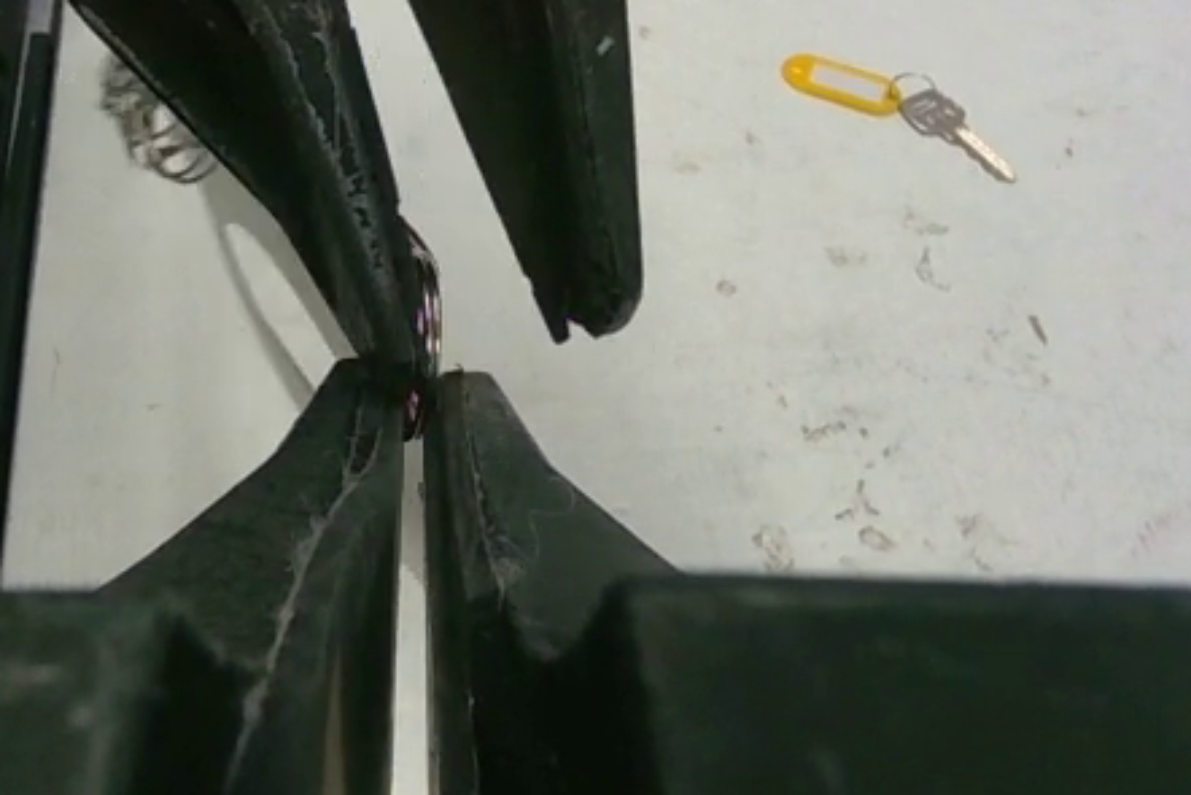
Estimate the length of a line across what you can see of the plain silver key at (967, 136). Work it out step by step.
True span ≈ 4.5 cm
Edges: (909, 98), (1006, 162)
Apparent span = √((1006 − 909)² + (162 − 98)²) = 116 px
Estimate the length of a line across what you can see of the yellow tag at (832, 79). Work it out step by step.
True span ≈ 4.8 cm
Edges: (786, 64), (898, 101)
Apparent span = √((898 − 786)² + (101 − 64)²) = 118 px
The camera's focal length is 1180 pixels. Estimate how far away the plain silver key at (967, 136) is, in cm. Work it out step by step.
Distance = focal length × true span / apparent span = 1180 × 4.5 / 116 = 45.8 cm
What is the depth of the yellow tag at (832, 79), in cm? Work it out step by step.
Distance = focal length × true span / apparent span = 1180 × 4.8 / 118 = 48.0 cm
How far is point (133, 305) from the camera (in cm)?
39.6
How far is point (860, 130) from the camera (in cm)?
46.7
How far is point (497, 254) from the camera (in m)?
0.42
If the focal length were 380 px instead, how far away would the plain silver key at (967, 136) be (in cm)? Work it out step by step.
Distance = focal length × true span / apparent span = 380 × 4.5 / 116 = 14.7 cm
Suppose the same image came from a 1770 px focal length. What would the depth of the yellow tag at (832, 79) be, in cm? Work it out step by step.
Distance = focal length × true span / apparent span = 1770 × 4.8 / 118 = 72.0 cm
